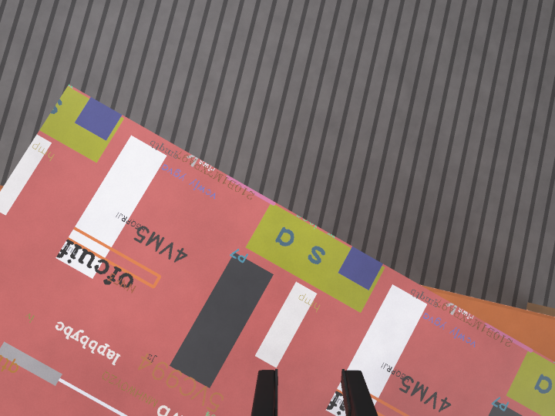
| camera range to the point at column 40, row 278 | 30 centimetres |
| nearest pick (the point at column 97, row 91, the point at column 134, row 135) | the point at column 134, row 135 |
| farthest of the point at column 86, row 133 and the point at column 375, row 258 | the point at column 375, row 258 |
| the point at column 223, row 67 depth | 95 centimetres |
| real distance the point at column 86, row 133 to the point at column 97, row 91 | 70 centimetres |
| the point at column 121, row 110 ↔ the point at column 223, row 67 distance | 24 centimetres |
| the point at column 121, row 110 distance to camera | 93 centimetres |
